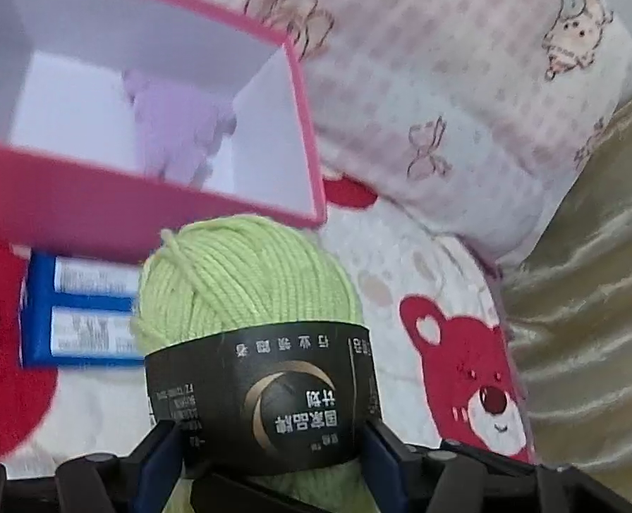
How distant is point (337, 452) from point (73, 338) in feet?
0.821

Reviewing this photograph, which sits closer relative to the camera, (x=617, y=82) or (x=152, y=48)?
(x=152, y=48)

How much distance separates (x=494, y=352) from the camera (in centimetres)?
62.3

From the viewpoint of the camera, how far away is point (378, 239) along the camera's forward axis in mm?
589

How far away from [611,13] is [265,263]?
63.4 centimetres

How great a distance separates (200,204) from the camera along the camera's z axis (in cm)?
33.3

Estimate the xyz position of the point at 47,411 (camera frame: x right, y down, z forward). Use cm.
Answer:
(-17.0, 9.5, 29.6)

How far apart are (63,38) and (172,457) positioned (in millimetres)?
419

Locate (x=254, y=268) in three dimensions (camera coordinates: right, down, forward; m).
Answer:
(-0.020, 0.004, 0.170)

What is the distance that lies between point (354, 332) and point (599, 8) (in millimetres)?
621

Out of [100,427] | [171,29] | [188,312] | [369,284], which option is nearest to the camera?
[188,312]

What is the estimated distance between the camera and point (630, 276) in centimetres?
86.2

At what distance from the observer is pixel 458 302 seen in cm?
62.9

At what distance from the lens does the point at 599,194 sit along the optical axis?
89.7 cm

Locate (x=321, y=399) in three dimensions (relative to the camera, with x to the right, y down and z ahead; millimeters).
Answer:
(2, 37, 136)

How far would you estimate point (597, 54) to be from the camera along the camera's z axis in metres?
0.564

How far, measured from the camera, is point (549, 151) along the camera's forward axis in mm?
626

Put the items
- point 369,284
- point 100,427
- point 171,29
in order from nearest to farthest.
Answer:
1. point 100,427
2. point 171,29
3. point 369,284

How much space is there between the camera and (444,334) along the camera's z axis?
0.586 m

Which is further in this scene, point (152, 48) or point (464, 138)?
point (464, 138)

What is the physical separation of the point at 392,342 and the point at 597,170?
2.107 feet

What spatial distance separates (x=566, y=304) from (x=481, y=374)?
477mm

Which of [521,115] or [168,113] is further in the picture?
[521,115]
